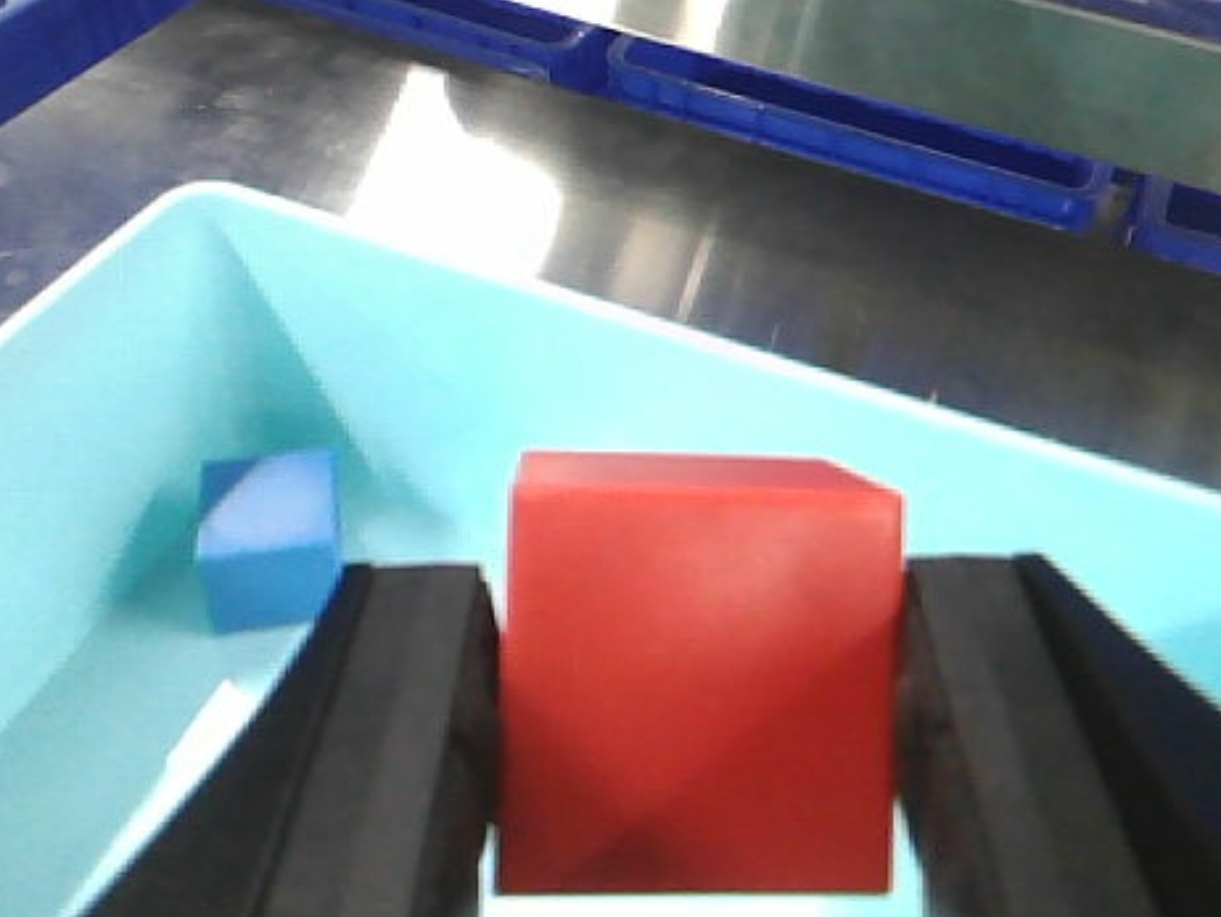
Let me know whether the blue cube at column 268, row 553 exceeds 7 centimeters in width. Nope
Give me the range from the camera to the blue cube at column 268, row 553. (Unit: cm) That's 34.5 centimeters.
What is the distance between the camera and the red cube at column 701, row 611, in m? That's 0.110 meters.
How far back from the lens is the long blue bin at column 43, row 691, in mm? 344 millimeters from the camera.
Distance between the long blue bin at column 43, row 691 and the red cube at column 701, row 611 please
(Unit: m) I get 0.299 meters.
